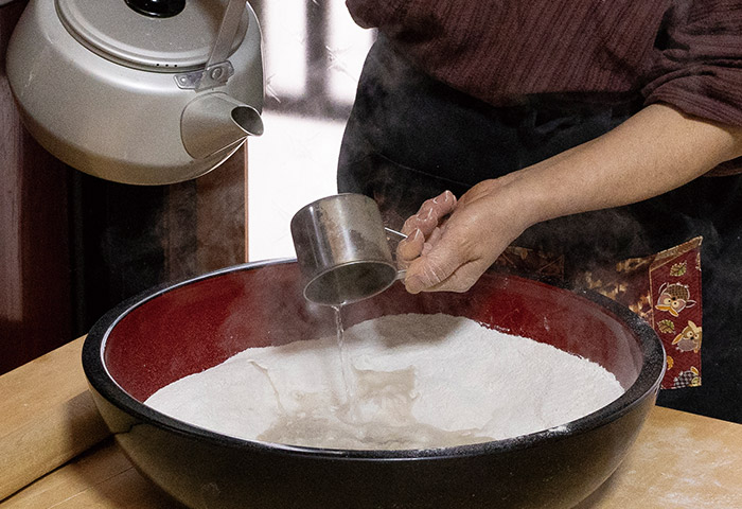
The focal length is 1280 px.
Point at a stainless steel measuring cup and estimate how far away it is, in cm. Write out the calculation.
Position in the image: (342, 249)
Opposite edges: (328, 196), (357, 300)
Apparent size = sqrt((357 - 328)^2 + (300 - 196)^2) = 108 px
Physical size ≈ 9.3 cm
Depth = focal length * physical size / apparent size = 1280 * 9.3 / 108 = 110.2 cm
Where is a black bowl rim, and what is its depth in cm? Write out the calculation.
Position in the image: (467, 450)
Opposite edges: (90, 382), (650, 395)
Apparent size = sqrt((650 - 90)^2 + (395 - 382)^2) = 560 px
Physical size ≈ 42.0 cm
Depth = focal length * physical size / apparent size = 1280 * 42.0 / 560 = 96.0 cm
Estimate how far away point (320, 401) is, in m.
1.188
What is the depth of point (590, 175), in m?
1.139
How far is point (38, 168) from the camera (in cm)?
160.7
